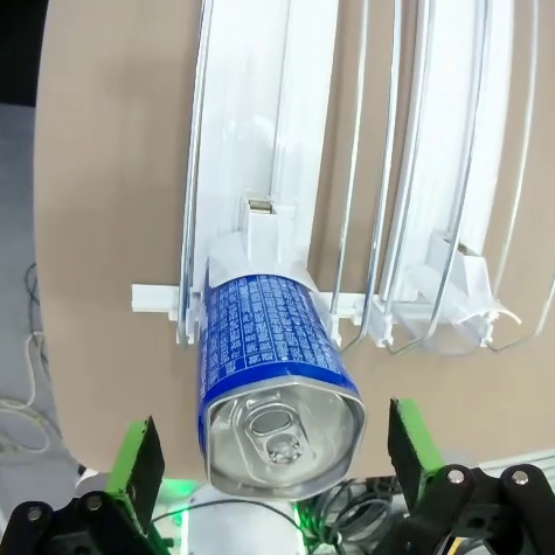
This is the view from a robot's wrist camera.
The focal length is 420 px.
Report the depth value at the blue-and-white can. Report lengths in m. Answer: 0.112 meters
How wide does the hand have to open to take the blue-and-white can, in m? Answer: 0.046 meters
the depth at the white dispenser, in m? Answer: 0.211 meters
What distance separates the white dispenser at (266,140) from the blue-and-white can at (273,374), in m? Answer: 0.144 meters
